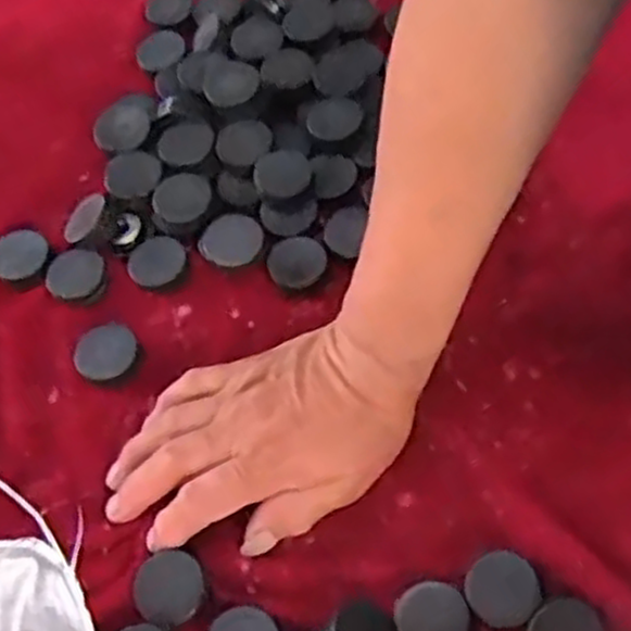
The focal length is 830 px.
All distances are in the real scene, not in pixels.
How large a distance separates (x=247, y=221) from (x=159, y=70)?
0.131 meters

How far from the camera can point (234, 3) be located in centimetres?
55.6

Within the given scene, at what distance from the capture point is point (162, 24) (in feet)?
1.850

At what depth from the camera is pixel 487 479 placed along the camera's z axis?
416mm

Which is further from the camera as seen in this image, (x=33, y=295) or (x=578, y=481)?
(x=33, y=295)

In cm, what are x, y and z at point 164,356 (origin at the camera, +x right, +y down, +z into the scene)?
(-8.4, 2.3, 47.0)

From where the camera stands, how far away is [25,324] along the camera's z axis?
1.553 ft

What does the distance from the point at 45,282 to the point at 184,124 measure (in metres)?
0.122

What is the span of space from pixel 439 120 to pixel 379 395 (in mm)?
133

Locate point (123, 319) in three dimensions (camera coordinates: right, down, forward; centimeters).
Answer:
(-10.6, 0.2, 46.9)

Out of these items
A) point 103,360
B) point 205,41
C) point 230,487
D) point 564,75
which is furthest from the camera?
point 205,41

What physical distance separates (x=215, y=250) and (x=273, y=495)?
148 millimetres

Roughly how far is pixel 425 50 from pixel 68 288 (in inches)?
9.80

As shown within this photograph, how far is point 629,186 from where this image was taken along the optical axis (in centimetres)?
45.1

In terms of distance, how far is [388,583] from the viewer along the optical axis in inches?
15.52

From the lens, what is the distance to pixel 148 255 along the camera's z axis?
481mm

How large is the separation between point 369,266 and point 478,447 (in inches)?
4.41

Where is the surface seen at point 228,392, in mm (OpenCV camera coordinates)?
(-43, 38, 417)

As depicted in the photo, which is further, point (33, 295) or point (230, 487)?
point (33, 295)

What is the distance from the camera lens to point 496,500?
1.351ft

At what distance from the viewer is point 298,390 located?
39.9 centimetres

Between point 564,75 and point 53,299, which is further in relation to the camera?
point 53,299

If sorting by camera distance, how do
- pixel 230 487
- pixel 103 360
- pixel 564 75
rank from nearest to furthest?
pixel 564 75 → pixel 230 487 → pixel 103 360
